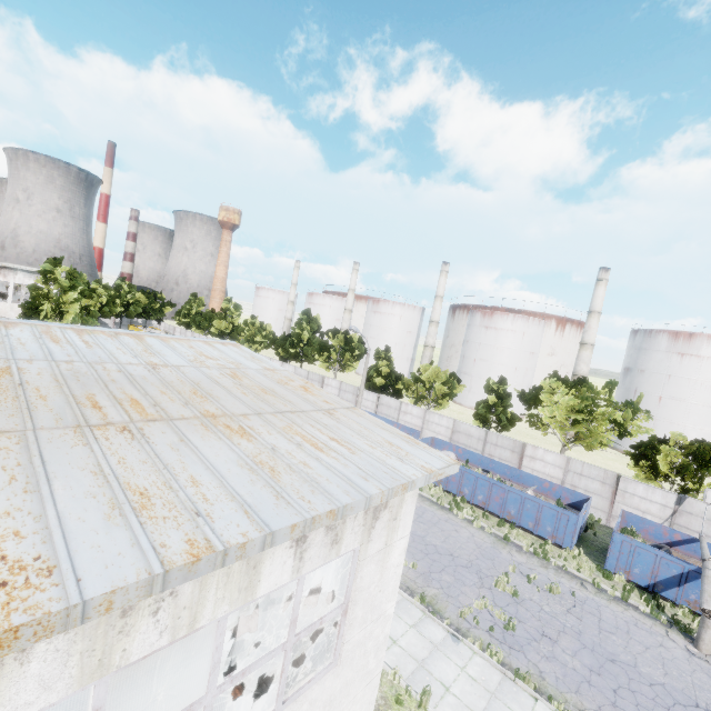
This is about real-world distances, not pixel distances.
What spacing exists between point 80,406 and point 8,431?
3.31 feet

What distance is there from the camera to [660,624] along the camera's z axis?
1542 centimetres

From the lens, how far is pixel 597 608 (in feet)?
51.7

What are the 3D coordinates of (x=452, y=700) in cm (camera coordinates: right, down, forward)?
(286, 1016, 1047)

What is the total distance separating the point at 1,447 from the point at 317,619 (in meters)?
4.47

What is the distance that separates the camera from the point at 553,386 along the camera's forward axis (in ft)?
96.2

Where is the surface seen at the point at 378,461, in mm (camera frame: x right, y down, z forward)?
(367, 1708, 5723)

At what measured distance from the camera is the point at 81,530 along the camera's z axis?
2.91 m

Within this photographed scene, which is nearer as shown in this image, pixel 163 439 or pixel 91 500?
pixel 91 500

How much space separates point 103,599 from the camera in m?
2.46

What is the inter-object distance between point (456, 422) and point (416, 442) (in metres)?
26.5

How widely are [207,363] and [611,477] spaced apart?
27655mm

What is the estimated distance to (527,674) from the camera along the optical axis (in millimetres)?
11773

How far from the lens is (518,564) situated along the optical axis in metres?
17.9

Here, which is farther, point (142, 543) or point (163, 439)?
point (163, 439)

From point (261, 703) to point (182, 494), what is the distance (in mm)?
7368

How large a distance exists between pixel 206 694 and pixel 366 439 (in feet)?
12.7

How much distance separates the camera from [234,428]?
554 centimetres

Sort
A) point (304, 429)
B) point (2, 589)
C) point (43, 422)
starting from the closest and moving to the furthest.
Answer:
point (2, 589), point (43, 422), point (304, 429)

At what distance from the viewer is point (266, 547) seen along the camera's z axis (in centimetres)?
347

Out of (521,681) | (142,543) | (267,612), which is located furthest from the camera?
(521,681)

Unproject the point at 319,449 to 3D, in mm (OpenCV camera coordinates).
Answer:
(-568, 1477, 5594)
